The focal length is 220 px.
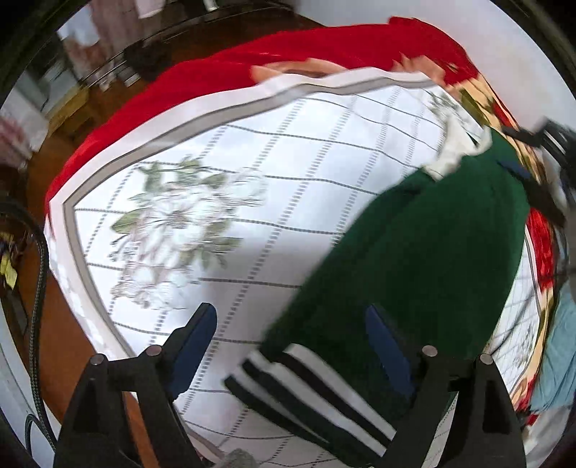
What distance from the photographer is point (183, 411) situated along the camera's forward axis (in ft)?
0.494

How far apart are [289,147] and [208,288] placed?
166 millimetres

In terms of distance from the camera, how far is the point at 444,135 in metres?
0.295

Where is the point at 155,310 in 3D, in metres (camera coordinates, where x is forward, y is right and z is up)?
(0.165, -0.120, -0.061)

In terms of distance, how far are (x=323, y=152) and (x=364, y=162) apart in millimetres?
53

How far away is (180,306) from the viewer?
0.563ft

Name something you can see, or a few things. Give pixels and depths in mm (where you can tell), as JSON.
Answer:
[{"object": "black cable", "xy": [39, 288]}, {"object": "white quilted bedspread", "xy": [251, 151], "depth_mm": 215}, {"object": "dark green jacket", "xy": [425, 259]}, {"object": "red floral blanket", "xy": [223, 68], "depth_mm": 212}]

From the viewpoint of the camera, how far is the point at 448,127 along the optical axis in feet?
1.004

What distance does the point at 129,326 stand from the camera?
15.6 cm

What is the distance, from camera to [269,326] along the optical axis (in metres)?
0.187

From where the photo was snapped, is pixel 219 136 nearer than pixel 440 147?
Yes

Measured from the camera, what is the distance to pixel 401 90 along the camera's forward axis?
0.931ft

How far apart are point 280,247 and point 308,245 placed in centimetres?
2.7

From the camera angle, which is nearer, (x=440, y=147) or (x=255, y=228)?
(x=255, y=228)

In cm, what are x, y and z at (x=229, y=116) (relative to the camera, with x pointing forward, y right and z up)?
(21.1, -6.6, 14.0)

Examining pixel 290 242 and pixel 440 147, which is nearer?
pixel 290 242

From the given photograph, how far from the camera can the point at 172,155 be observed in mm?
193

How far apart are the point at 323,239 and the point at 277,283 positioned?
63 mm
